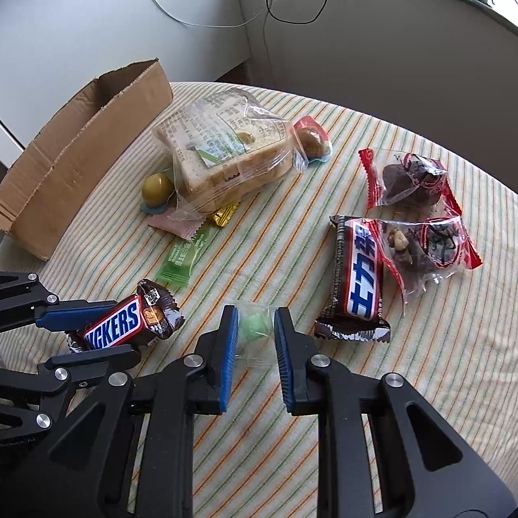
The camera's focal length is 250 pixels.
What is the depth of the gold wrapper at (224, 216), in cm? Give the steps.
Physical span ≈ 2.0 cm
Edge pixels: (212, 224), (237, 209)
Apparent span = √((237 − 212)² + (224 − 209)²) = 29 px
Distance = focal length × physical span / apparent span = 250 × 2.0 / 29 = 17.2 cm
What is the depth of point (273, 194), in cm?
17.0
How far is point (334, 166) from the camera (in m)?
0.173
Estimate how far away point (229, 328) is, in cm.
9.9
